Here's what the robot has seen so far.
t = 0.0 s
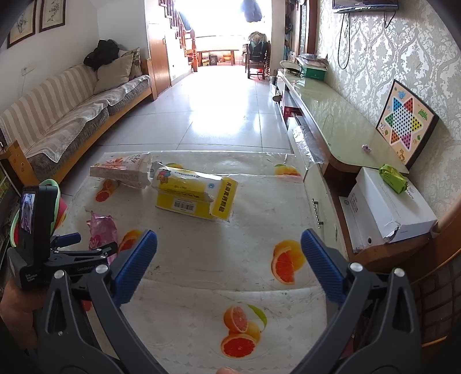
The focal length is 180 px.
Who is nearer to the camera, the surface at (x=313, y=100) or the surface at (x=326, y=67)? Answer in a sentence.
The closer one is the surface at (x=313, y=100).
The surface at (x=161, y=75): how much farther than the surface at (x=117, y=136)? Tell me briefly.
by 0.692m
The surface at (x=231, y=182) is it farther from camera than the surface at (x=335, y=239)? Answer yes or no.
No.
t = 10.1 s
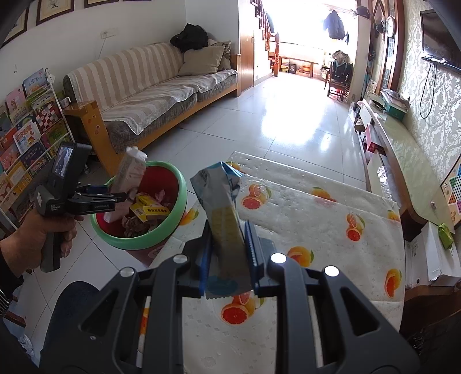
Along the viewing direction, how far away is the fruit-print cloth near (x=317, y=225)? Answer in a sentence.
It's roughly 0.329m from the lens.
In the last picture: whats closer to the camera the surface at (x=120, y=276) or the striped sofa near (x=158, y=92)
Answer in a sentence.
It looks like the surface at (x=120, y=276) is nearer.
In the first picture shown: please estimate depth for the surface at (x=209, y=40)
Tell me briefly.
Maybe 3.347m.
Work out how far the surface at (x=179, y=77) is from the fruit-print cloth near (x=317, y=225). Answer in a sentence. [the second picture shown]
I'd say 1.976m.
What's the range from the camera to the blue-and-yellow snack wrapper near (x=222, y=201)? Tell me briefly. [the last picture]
Roughly 0.120m.
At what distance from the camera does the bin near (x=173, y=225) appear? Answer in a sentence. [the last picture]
I'd say 0.323m.
